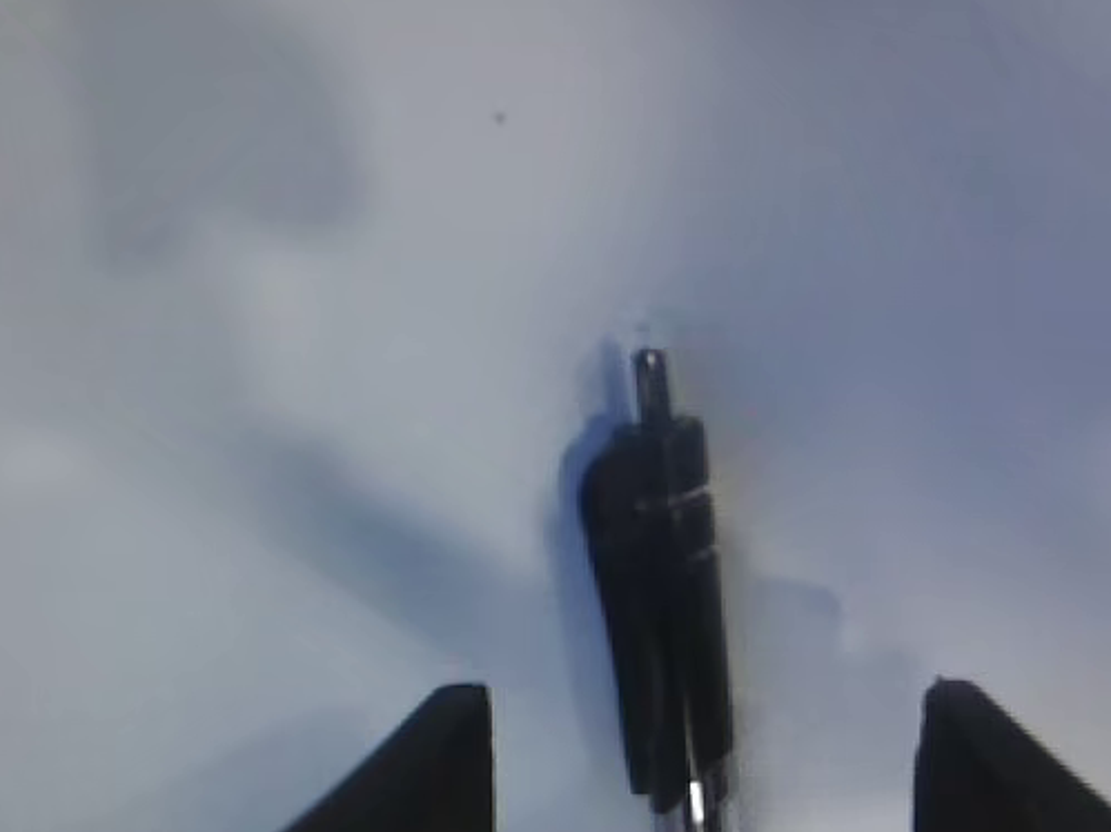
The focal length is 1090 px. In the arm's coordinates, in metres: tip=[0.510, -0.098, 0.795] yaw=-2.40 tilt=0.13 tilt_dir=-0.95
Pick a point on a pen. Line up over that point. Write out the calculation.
Pen: at (649, 519)
Spot straight below the gripper: (704, 703)
Gap right in the image ≈ -0.007 m
Gap up in the image ≈ 0.024 m
Image right, in the arm's axes = (cos(yaw), sin(yaw)) = (cos(-2.40), sin(-2.40)) = (-0.737, -0.675)
Image up, in the arm's axes = (-sin(yaw), cos(yaw)) = (0.675, -0.737)
Move = gap right * image right + gap up * image up = -0.007 * (-0.737, -0.675) + 0.024 * (0.675, -0.737) = (0.021, -0.013) m
New position = tip + move = (0.510, -0.098) + (0.021, -0.013) = (0.531, -0.111) m
Length of the move = sqrt(0.021^2 + (-0.013)^2) = 0.025 m
Lined up to begin with (within 0.02 m)? 0.025 >= 0.02, so no
